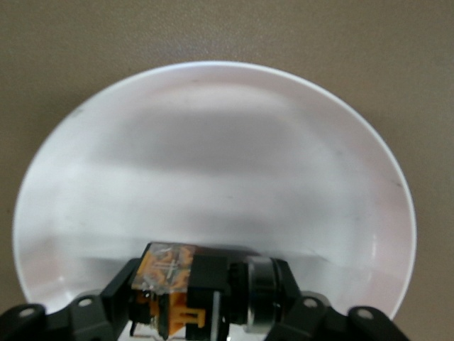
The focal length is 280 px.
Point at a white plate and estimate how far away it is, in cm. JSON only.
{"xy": [202, 153], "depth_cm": 13.0}
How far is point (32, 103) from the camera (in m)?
0.125
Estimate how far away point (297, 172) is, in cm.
13.3
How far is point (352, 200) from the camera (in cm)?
13.3
